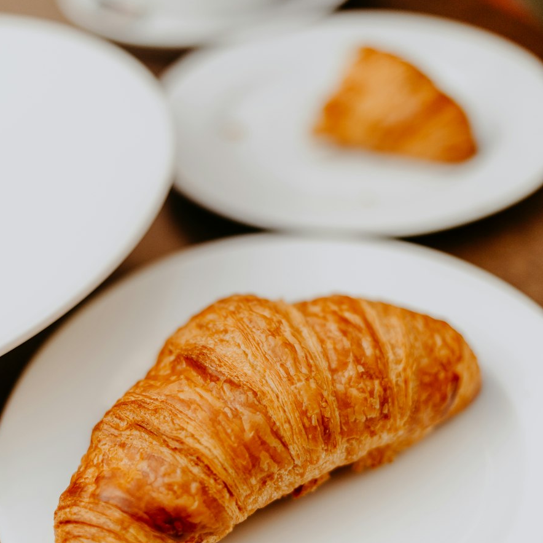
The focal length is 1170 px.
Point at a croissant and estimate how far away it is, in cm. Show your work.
Pixel: (250, 424)
Opposite edges: (55, 535), (441, 321)
Apparent size = sqrt((441 - 55)**2 + (535 - 321)**2) = 441 px
Physical size ~ 14.1 cm
Depth = focal length * physical size / apparent size = 1170 * 14.1 / 441 = 37.4 cm
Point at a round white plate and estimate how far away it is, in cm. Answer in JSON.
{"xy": [138, 24], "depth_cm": 58.1}
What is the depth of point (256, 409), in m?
0.368
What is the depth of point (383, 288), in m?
0.423
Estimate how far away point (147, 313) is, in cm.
42.0
